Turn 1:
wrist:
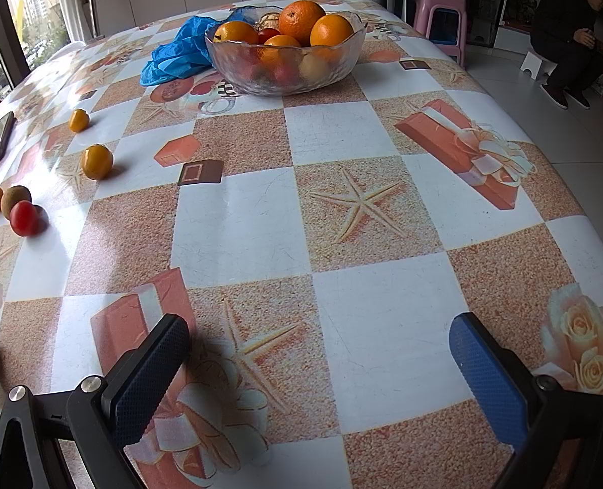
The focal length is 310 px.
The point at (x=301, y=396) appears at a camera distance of 10.0 centimeters.
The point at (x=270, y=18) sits 22.0 centimeters from the camera.
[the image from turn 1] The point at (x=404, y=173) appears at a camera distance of 15.7 centimeters.
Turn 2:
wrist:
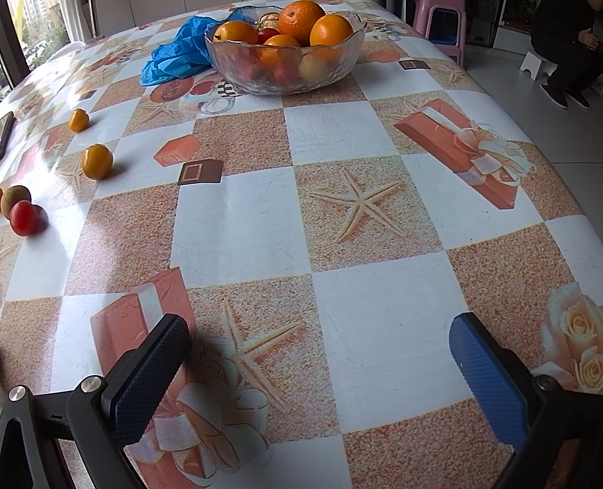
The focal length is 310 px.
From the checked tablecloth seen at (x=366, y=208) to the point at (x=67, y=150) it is 24.4 centimeters.
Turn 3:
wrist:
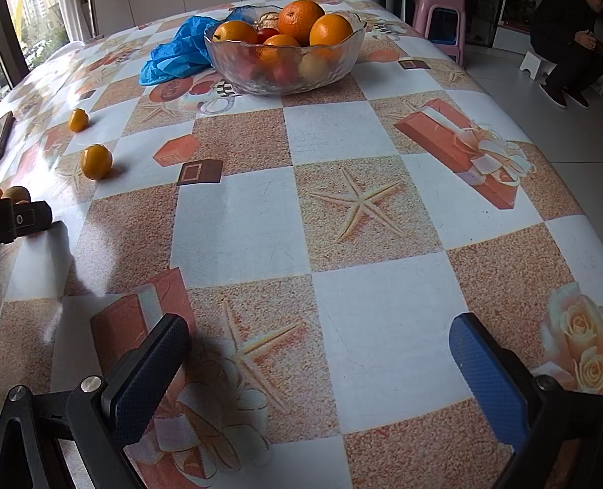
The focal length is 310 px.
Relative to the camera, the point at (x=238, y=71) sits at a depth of 18.4 centimeters.
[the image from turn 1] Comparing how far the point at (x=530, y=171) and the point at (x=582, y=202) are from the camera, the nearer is the point at (x=530, y=171).
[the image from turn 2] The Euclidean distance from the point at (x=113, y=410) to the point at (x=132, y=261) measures 8.9 centimeters.
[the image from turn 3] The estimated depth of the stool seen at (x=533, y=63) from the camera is 138.5 centimeters.
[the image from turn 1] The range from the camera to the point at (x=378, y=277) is 12.5 centimeters.
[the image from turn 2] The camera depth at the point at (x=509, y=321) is 10.6 centimeters.
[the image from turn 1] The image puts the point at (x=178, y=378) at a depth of 10.4 centimeters.
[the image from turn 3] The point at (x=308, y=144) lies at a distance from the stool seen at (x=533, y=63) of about 229.1 centimeters.
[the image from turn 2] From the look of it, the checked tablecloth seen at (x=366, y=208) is 14.5 centimeters from the camera.
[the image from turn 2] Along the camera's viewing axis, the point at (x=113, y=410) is 5.9 centimeters out.
